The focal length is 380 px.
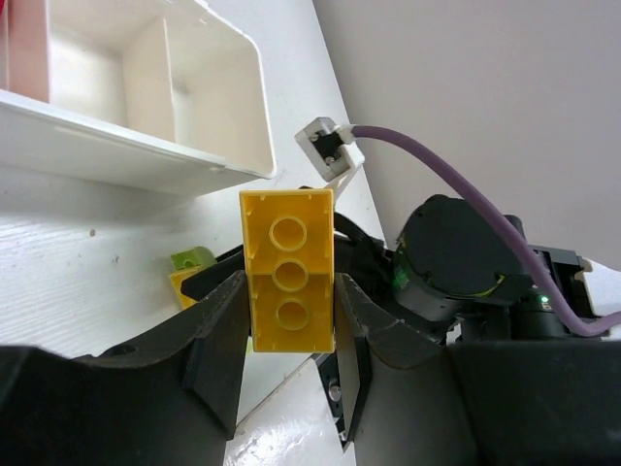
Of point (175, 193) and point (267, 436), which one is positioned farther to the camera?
point (267, 436)

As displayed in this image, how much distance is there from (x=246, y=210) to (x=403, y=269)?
10.7 centimetres

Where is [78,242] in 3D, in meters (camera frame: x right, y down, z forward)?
(-0.172, 0.003, 0.276)

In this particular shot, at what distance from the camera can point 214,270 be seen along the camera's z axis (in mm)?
292

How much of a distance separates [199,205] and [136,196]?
6.8 cm

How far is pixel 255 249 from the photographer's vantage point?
140 mm

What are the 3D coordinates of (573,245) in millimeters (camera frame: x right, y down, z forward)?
(447, 11, 643)

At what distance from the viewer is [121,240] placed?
30.4cm

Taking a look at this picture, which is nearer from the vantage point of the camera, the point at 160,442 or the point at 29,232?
the point at 160,442

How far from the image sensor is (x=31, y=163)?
24.9 centimetres

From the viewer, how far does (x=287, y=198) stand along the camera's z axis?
0.134 m

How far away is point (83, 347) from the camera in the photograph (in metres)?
0.263

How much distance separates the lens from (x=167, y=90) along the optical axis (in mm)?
292

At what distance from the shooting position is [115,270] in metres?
0.294

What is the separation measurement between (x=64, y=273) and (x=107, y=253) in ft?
0.113

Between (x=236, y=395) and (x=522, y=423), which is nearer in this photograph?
(x=522, y=423)

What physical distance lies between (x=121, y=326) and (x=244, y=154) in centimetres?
18.1
